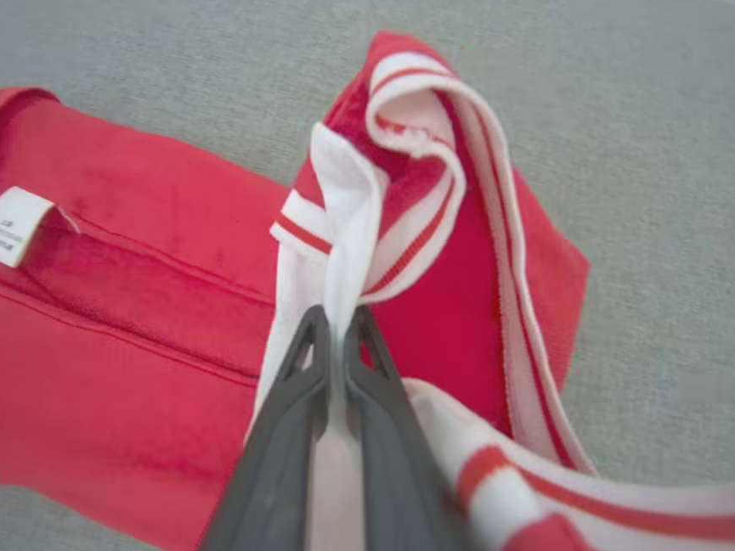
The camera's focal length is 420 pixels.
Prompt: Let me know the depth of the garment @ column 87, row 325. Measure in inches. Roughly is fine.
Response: Roughly 7in.

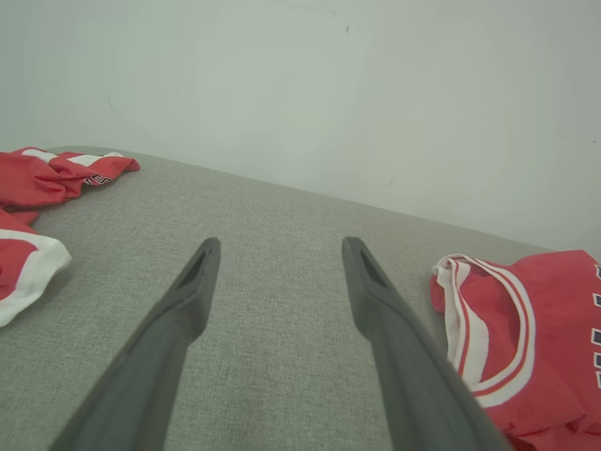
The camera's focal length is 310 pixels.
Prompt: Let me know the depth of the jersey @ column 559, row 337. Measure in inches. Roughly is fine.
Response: Roughly 10in.

